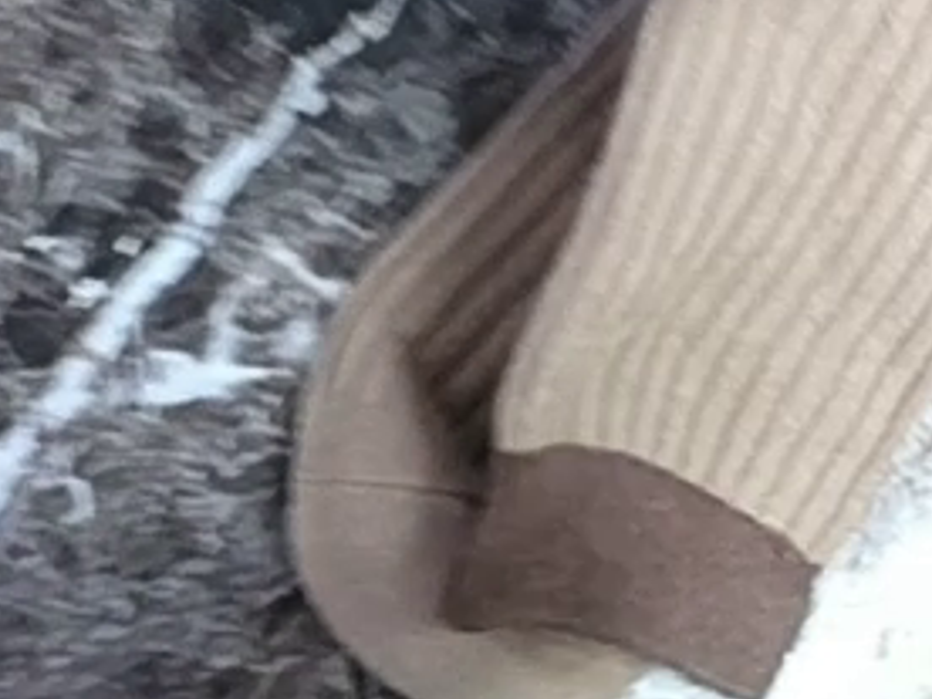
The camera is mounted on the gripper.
In the frame, the darker brown cuff relative to the tan ribbed sock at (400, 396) is on the right.
The tan ribbed sock is the target; the vertical direction the darker brown cuff needs to travel in the image is up.
